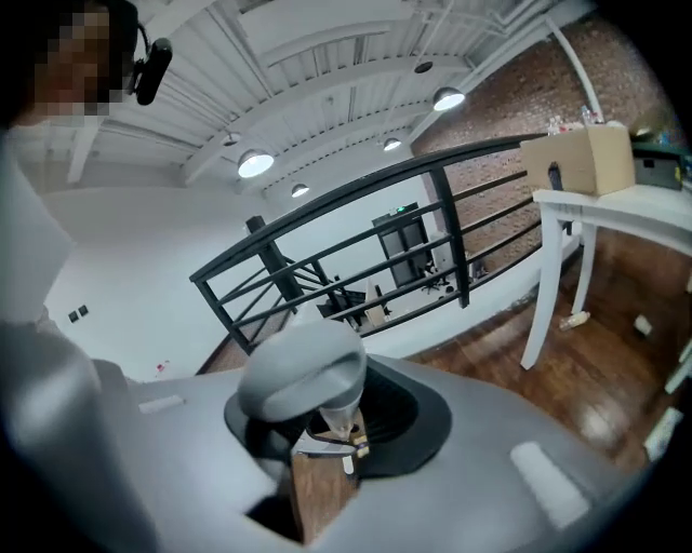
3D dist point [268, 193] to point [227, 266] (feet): 18.7
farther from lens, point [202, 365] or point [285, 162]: point [285, 162]
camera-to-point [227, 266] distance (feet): 2.6
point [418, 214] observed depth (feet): 2.3
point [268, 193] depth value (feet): 17.4
